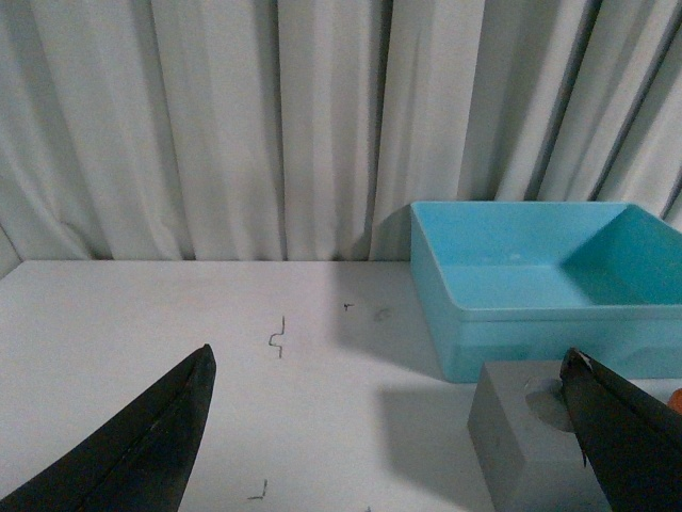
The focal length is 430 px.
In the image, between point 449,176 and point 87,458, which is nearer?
point 87,458

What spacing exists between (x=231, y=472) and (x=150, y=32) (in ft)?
1.504

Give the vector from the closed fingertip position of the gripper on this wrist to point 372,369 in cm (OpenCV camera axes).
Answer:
(2.5, 9.3, 35.1)

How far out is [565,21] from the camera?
1.508ft

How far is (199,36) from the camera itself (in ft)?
1.490

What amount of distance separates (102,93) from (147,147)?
0.248ft

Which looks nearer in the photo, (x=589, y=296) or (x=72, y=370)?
(x=72, y=370)

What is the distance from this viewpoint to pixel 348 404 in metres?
0.414

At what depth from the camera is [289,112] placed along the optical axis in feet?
1.638

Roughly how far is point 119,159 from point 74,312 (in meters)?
0.199

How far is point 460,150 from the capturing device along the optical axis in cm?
54.1

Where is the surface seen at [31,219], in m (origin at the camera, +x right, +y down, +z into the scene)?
(-0.427, -0.059, 0.582)

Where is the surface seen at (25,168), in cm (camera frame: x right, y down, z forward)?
(-40.7, -12.1, 54.3)

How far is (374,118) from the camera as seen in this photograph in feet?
1.693

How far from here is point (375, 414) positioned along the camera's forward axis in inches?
15.92

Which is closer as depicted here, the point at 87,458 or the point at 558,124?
the point at 87,458

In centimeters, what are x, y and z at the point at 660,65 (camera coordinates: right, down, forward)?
(37.7, -23.2, 49.7)

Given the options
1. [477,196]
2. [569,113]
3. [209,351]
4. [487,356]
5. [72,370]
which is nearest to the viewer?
[209,351]

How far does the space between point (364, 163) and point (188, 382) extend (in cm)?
49.0

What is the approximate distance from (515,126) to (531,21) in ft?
0.382

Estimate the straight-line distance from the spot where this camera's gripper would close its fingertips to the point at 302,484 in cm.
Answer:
29.3

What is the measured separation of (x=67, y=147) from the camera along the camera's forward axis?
0.538 metres

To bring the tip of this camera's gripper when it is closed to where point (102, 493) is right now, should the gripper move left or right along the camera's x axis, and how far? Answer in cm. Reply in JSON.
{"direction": "left", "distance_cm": 4.3}

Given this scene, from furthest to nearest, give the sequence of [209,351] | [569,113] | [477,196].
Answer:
[477,196] → [569,113] → [209,351]

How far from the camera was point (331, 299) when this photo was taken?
0.558 m

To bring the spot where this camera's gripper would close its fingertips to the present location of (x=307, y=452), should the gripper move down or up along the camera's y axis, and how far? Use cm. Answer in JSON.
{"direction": "down", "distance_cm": 14.4}

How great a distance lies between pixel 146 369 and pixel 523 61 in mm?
551
